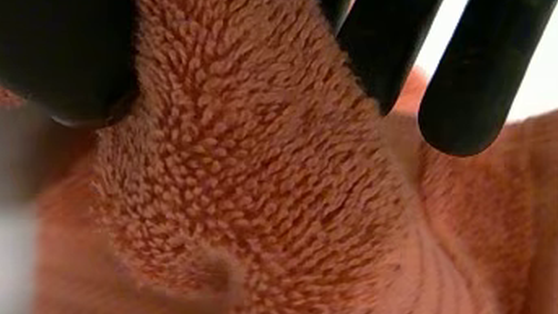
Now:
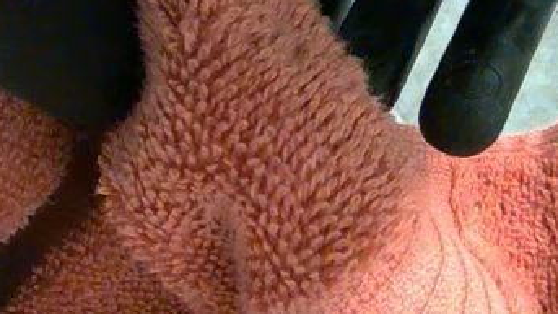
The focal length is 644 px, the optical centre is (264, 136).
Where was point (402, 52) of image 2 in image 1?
on the gripper
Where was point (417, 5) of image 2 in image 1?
on the gripper
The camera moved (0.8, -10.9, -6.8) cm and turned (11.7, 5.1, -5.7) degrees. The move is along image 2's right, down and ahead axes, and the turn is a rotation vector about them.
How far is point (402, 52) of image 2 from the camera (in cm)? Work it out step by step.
In image 1: it moves with the camera, so can't triangulate
Estimated depth ≈ 13.0 cm
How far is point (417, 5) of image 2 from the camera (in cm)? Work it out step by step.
In image 1: it moves with the camera, so can't triangulate
Estimated depth ≈ 13.0 cm
